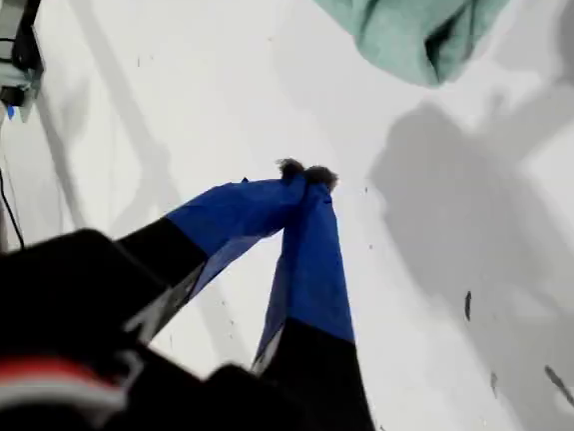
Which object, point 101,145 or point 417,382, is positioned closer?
point 417,382

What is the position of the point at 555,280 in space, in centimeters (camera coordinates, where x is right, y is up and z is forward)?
(10.0, -2.4, 18.3)

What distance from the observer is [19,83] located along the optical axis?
0.526 m

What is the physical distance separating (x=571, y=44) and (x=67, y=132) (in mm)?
436

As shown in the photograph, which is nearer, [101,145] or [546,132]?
[546,132]

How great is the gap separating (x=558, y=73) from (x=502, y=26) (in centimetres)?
2.8

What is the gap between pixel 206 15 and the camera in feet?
1.018

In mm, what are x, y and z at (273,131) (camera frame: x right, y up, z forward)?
(-8, 48, 278)

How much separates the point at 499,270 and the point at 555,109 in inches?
2.54

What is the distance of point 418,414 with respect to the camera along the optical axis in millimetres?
230

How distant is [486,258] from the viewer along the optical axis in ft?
0.656

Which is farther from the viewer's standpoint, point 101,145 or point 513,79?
point 101,145

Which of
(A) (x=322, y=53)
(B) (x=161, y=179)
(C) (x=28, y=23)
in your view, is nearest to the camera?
(A) (x=322, y=53)

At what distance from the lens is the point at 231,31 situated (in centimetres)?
29.5

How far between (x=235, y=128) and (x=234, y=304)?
11.3 cm

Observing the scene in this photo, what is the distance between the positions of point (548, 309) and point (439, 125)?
3.31 inches

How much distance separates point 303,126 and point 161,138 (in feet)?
0.462

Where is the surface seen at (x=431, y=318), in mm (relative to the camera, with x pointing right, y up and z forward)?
(65, -46, 220)

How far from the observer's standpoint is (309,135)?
0.848 feet

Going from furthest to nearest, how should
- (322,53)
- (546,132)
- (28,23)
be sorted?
(28,23) > (322,53) > (546,132)

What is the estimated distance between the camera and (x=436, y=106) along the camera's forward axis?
208 mm

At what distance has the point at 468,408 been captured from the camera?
0.213 metres

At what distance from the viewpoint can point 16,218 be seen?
0.609 m
